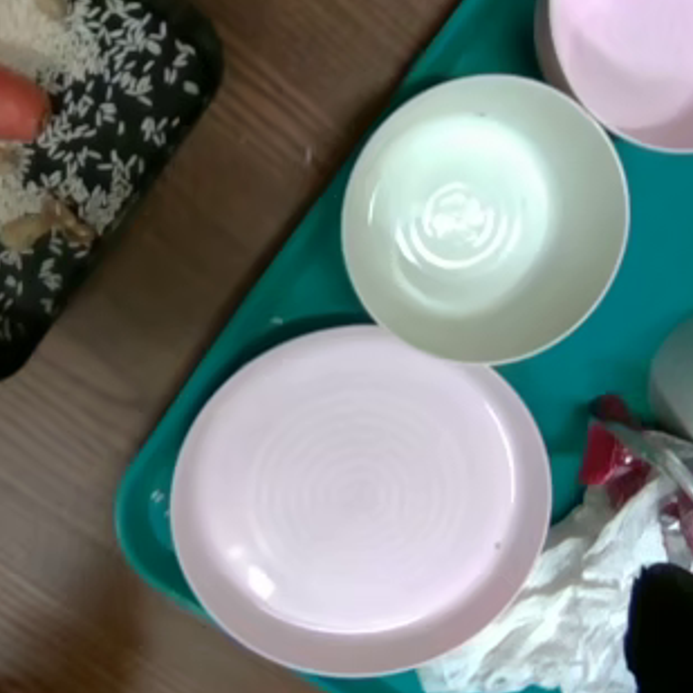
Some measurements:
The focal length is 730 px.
Q1. width of the white bowl at column 485, row 207 in cm? Number only.
A1. 11.8

Q2. Say how far the white bowl at column 485, row 207 is from the pink plate at column 359, row 514. I need it in cm. Number only.
A2. 16.5

Q3. Please tell me the depth of the pink plate at column 359, row 514 as seen from the camera. I need it in cm. Number only.
A3. 37.4

